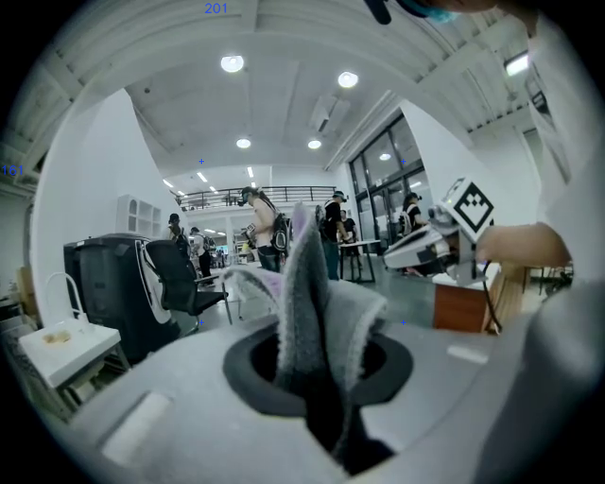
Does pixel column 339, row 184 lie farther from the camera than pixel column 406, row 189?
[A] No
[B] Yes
[B] Yes
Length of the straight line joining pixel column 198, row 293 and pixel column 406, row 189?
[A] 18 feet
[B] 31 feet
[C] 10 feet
[A] 18 feet
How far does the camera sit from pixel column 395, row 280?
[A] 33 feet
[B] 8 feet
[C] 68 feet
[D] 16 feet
[B] 8 feet
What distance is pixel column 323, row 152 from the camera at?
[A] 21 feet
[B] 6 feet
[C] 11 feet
[A] 21 feet
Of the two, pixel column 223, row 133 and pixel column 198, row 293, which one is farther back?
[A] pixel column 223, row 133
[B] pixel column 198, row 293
[A] pixel column 223, row 133
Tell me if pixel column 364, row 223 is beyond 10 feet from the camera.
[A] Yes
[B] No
[A] Yes
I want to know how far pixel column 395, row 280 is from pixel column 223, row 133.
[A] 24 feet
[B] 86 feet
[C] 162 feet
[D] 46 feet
[A] 24 feet
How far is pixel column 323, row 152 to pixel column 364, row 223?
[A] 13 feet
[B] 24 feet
[A] 13 feet
